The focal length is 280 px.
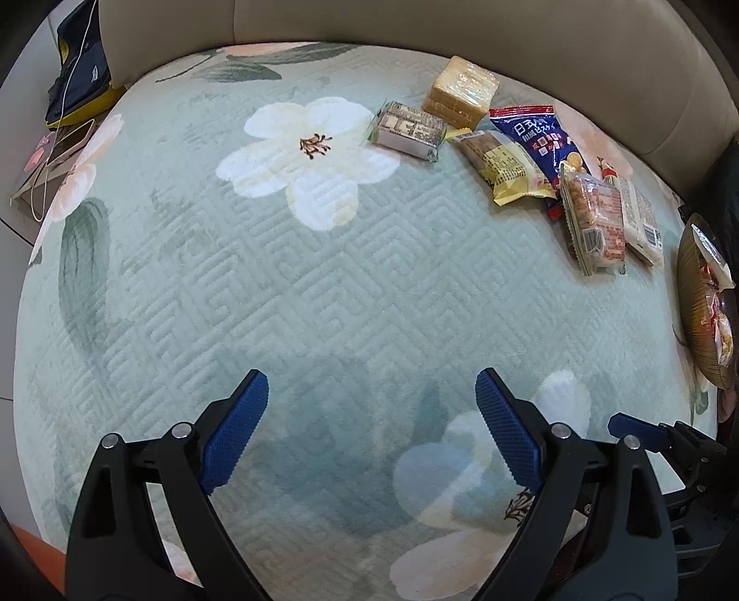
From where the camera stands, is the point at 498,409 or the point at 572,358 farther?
the point at 572,358

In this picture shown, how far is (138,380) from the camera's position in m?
0.128

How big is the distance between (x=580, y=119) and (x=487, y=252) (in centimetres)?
31.7

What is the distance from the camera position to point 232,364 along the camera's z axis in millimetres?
142

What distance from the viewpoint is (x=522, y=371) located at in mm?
162

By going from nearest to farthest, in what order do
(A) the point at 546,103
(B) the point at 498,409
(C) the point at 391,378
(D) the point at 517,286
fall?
1. (B) the point at 498,409
2. (C) the point at 391,378
3. (D) the point at 517,286
4. (A) the point at 546,103

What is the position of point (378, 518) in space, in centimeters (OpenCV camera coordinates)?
(0.5, 12.6, 12.9)

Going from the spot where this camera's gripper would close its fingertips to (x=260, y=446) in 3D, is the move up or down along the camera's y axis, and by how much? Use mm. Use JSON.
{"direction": "down", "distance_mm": 46}

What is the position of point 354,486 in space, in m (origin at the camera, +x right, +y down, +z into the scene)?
(-0.008, 0.103, 0.133)

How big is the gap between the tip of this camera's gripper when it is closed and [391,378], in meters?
0.027

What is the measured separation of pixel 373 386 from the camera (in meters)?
0.150

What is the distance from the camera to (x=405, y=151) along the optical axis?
19.6 centimetres

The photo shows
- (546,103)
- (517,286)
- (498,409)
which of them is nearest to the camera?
(498,409)

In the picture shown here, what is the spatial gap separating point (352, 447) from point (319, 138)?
21.4 cm

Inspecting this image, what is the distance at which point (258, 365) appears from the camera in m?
0.145

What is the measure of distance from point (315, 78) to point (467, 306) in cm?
25.7

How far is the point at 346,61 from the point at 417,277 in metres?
0.260

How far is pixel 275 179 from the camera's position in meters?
0.179

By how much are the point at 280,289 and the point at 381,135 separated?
0.134 metres

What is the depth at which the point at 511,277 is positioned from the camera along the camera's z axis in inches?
7.07

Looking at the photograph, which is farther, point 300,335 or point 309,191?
point 309,191

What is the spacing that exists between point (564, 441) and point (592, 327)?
173mm

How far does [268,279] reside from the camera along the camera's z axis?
15.9 centimetres

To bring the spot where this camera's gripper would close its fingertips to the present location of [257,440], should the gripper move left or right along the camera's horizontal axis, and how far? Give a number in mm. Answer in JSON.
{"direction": "left", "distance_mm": 60}

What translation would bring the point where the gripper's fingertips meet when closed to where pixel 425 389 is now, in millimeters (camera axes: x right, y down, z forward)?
(32, 17, 22)

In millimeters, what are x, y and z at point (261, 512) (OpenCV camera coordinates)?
(-61, 122, 121)

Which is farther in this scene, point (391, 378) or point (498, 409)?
point (391, 378)
